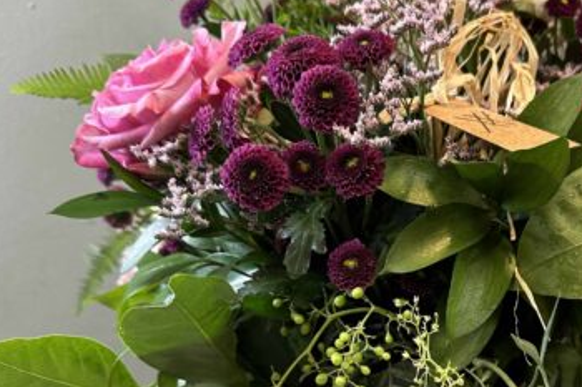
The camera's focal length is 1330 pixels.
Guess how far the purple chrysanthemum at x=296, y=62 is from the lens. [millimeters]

It's 662 millimeters away.

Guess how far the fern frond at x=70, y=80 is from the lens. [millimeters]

It's 823 millimeters away.

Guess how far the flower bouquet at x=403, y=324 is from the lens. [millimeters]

It's 702 millimeters away.

